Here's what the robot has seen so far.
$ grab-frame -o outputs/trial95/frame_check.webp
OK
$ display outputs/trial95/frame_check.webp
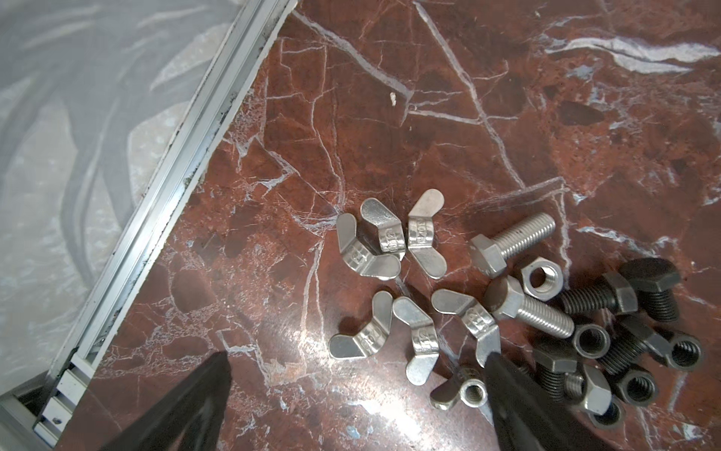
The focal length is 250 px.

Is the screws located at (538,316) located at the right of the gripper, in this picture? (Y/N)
Y.
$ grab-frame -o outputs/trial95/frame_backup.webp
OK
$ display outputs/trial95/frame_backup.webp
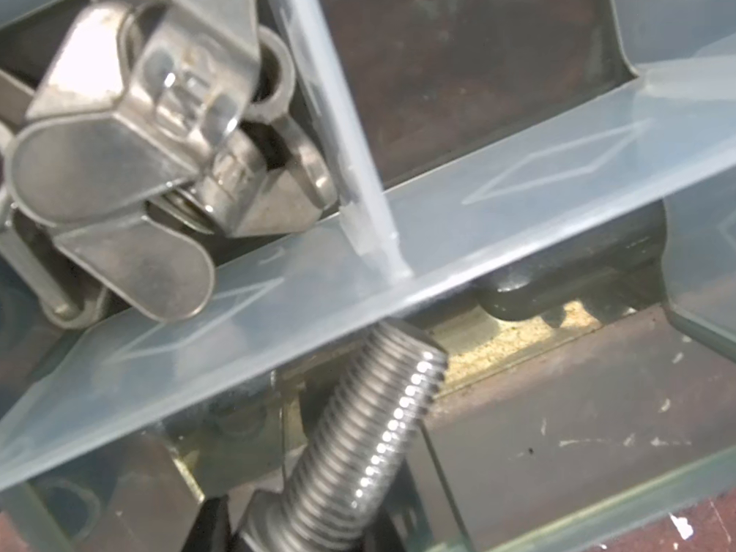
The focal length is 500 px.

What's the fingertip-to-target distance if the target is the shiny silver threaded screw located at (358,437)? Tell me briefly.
2.7 cm away.
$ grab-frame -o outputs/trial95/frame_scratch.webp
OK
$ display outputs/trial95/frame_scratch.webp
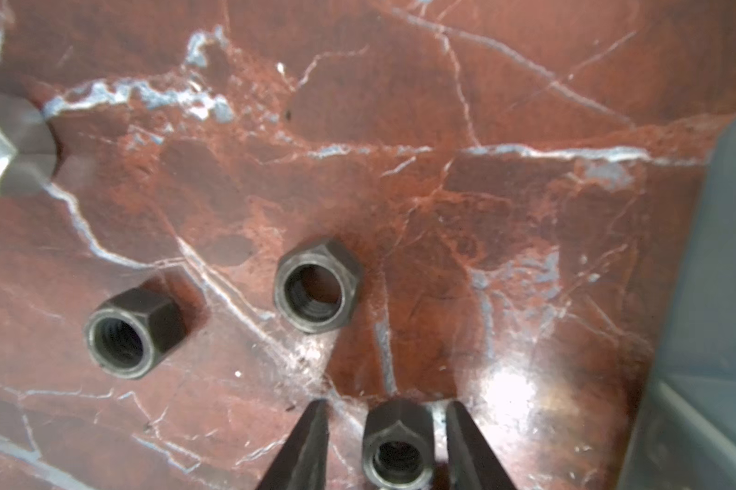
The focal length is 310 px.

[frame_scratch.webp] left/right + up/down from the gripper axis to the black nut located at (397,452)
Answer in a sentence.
I'd say 0.3 cm right and 0.9 cm down.
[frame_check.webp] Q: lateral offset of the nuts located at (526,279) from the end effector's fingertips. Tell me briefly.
Estimate: 10.7 cm right.
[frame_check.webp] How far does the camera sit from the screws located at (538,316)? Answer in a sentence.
The screws located at (538,316) sit about 15.5 cm away.
